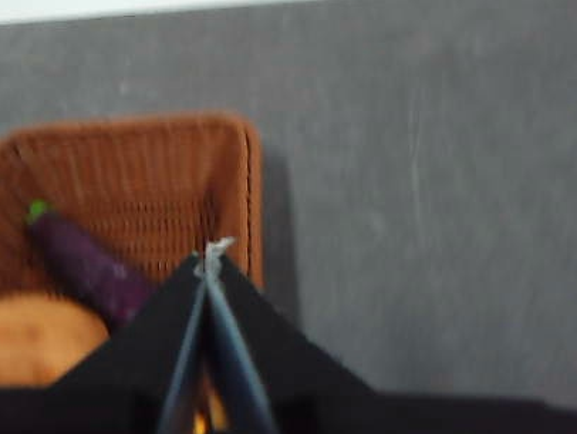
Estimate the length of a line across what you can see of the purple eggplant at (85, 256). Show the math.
True size: about 3.1 cm
Edge pixels: (63, 283), (98, 242)
Apparent size = sqrt((98 - 63)^2 + (283 - 242)^2) = 54 px
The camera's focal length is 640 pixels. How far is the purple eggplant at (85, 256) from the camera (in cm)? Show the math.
Distance = focal length * true size / apparent size = 640 * 3.1 / 54 = 36.7 cm
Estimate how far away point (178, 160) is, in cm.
47.0
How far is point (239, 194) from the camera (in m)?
0.400
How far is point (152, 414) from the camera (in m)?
0.070
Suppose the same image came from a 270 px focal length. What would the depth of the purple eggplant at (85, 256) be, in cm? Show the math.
Distance = focal length * true size / apparent size = 270 * 3.1 / 54 = 15.5 cm
